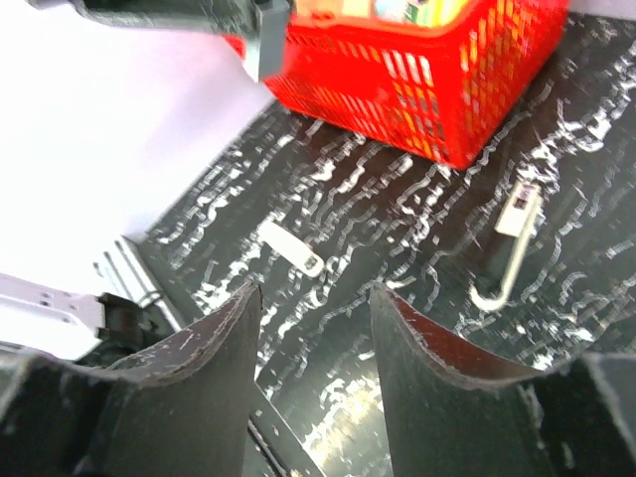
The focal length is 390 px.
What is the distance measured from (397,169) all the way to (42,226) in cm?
61.1

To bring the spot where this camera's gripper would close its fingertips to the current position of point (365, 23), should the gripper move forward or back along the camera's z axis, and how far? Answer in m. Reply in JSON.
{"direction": "forward", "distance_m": 0.208}

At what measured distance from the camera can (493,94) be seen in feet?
1.467

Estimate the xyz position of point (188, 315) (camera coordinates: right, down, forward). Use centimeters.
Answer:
(-20.8, 11.4, 60.6)

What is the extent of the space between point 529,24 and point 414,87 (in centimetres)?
14.4

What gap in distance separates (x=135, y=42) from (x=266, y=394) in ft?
1.868

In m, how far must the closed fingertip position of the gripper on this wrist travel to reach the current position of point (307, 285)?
0.395

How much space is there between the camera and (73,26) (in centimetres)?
55.4

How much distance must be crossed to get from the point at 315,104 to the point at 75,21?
1.195ft

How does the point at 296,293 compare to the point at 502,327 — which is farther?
the point at 296,293

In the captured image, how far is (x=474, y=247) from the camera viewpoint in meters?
0.469

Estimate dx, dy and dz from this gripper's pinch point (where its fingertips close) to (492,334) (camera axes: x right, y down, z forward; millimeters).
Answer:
(185, 79, 267)

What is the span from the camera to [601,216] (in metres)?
0.426

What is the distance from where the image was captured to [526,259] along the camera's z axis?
43.8cm

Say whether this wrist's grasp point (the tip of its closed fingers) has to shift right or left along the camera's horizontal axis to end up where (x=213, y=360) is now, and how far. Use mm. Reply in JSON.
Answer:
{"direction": "left", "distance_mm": 21}

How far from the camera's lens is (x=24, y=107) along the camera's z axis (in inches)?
22.37

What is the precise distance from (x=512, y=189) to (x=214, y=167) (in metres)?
0.525

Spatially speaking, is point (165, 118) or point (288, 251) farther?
point (165, 118)

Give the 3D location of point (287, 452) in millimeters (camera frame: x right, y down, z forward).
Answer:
(-40, 245, 451)

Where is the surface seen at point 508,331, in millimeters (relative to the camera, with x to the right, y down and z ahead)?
(198, 94, 412)

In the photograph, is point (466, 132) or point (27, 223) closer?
point (466, 132)

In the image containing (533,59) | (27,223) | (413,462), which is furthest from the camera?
(27,223)

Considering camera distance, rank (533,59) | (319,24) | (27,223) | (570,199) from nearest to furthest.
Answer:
(319,24) → (570,199) → (533,59) → (27,223)

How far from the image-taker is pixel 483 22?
33.6 centimetres

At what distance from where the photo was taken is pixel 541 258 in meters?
0.431

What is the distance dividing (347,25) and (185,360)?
37.7 cm

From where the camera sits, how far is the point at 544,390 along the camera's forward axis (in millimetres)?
41
